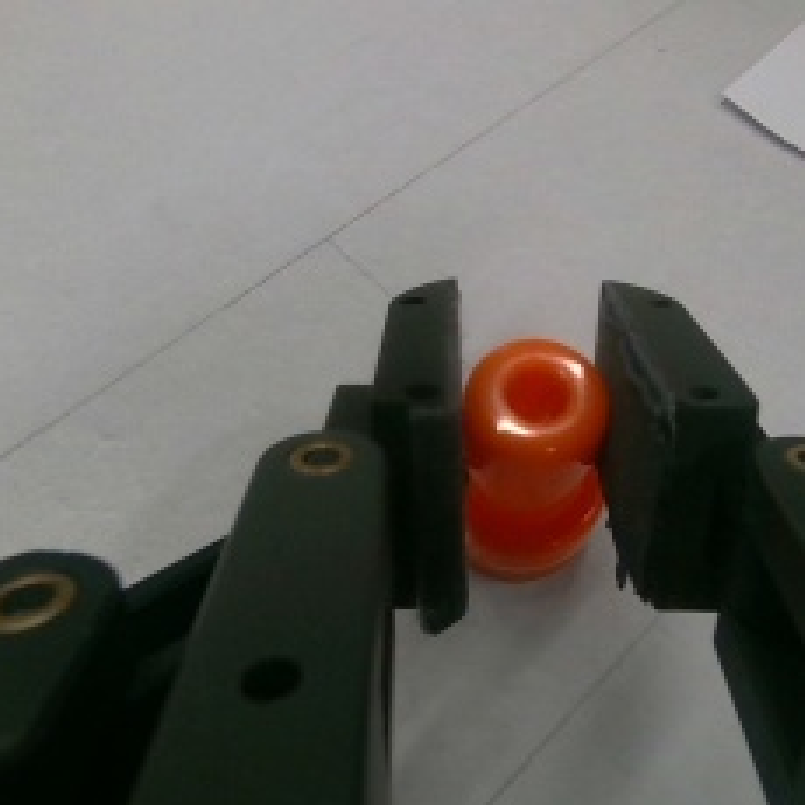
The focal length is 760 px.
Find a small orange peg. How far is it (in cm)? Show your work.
Location: (533, 390)
Opposite edges: (535, 341), (535, 579)
Apparent size = 579 - 341 = 238 px
Real size ≈ 3.4 cm
Distance = focal length * real size / apparent size = 760 * 3.4 / 238 = 10.9 cm
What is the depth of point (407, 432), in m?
0.082
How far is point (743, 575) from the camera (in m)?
0.081
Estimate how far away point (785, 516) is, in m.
0.070
